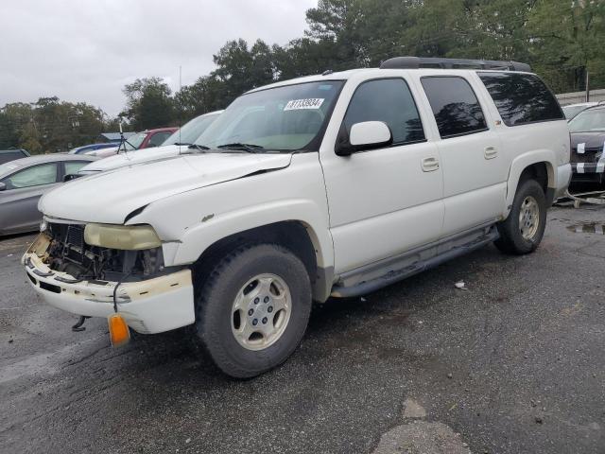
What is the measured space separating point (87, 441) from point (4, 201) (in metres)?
7.02

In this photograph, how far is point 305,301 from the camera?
3.21m

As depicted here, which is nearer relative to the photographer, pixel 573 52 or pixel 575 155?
pixel 575 155

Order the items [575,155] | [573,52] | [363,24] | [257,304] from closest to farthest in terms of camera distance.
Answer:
[257,304]
[575,155]
[573,52]
[363,24]

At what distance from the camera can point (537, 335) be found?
11.4ft

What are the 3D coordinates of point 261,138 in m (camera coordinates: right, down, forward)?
(-0.31, -0.66, 3.60)

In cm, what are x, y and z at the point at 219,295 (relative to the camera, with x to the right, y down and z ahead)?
(-47, 39, 276)

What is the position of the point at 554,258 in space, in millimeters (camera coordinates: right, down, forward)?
(2711, 341, 5199)

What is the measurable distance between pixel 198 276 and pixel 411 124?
83.9 inches

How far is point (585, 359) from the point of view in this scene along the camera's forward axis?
122 inches

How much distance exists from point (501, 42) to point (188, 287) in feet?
137

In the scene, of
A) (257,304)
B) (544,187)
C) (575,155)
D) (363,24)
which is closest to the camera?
(257,304)

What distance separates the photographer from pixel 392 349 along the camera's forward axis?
11.1 feet

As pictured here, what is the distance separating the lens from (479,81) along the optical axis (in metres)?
4.68

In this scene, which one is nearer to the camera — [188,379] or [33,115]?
[188,379]

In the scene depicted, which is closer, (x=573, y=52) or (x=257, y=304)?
(x=257, y=304)

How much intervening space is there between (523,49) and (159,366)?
135ft

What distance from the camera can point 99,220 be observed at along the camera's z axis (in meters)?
2.64

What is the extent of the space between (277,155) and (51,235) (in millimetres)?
1628

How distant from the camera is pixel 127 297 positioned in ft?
8.25

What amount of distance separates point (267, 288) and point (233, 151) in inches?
43.9

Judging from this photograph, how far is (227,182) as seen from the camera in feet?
9.17

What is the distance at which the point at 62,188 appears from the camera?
10.9ft
